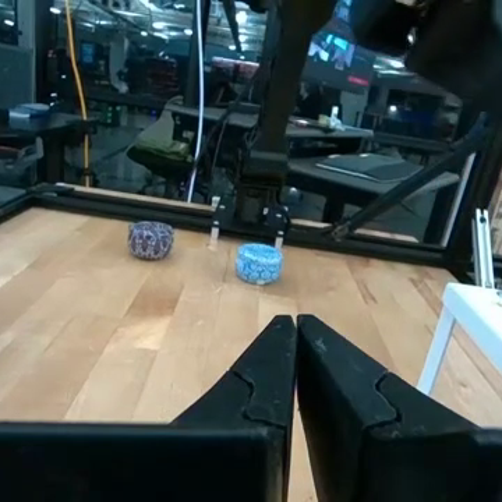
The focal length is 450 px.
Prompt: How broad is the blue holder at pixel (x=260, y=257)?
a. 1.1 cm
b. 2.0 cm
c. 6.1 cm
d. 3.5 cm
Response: c

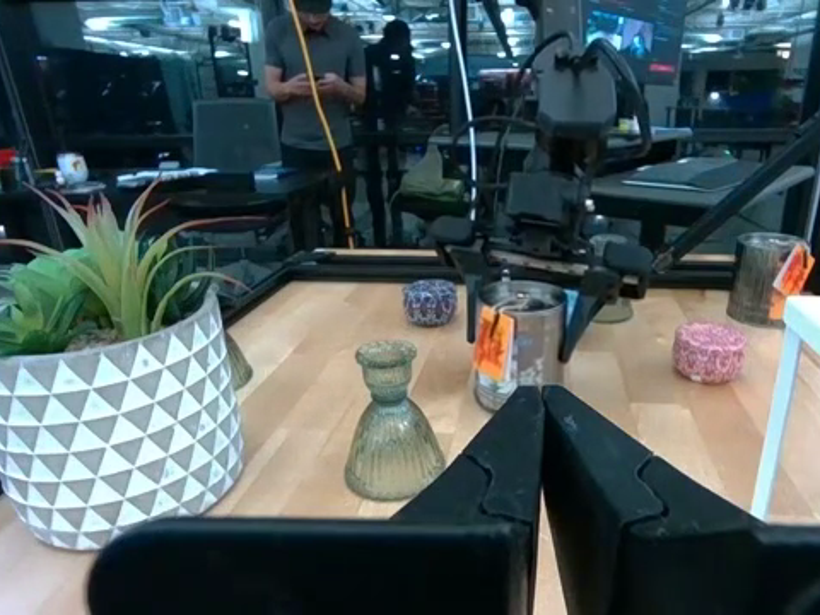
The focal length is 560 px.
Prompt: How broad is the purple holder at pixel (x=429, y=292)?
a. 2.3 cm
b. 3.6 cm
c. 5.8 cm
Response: c

